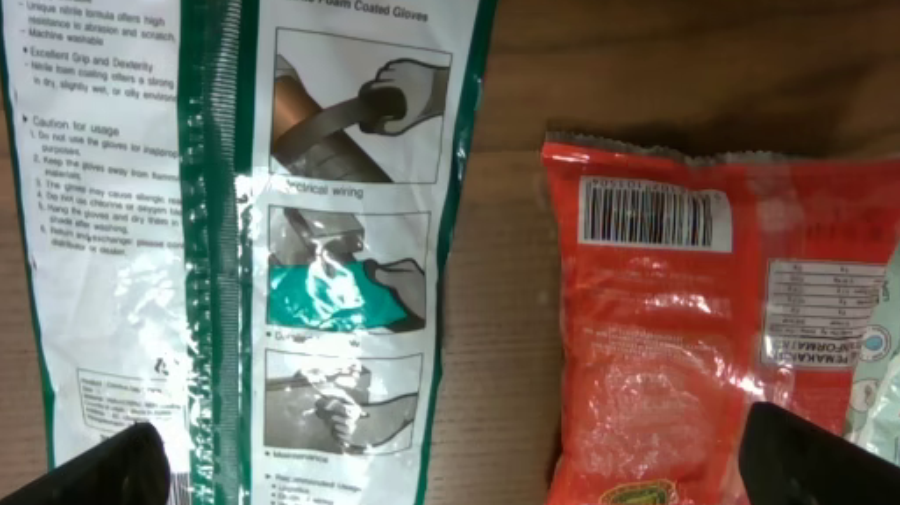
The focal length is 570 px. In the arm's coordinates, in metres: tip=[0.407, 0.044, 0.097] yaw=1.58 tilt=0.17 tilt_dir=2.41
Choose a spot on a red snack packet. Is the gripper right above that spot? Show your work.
Red snack packet: pixel (728, 249)
Where the gripper would land: (409, 285)
Gap right in the image ≈ 0.091 m
Gap up in the image ≈ 0.015 m
Image right, in the arm's axes = (cos(yaw), sin(yaw)) = (cos(1.58), sin(1.58)) = (-0.009, 1.000)
Image up, in the arm's axes = (-sin(yaw), cos(yaw)) = (-1.000, -0.009)
Move = gap right · image right + gap up · image up = 0.091 · (-0.009, 1.000) + 0.015 · (-1.000, -0.009) = (-0.016, 0.091) m
Goal = tip + move = (0.407, 0.044) + (-0.016, 0.091) = (0.391, 0.135) m
Length of the move = √((-0.016)² + 0.091²) = 0.092 m
Lined up (within 0.02 m)? 0.092 ≥ 0.02, so no
